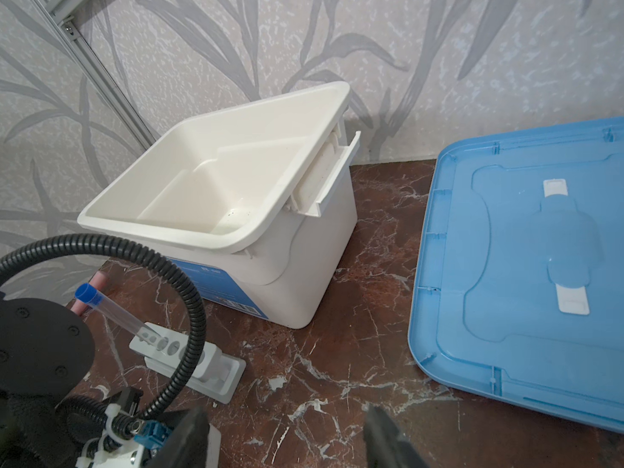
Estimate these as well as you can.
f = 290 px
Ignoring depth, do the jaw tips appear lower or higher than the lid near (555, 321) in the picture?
lower

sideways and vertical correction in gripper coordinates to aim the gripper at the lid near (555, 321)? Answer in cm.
right 23.5 centimetres, down 7.0 centimetres

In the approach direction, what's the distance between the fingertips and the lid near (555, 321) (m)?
approx. 0.131 metres

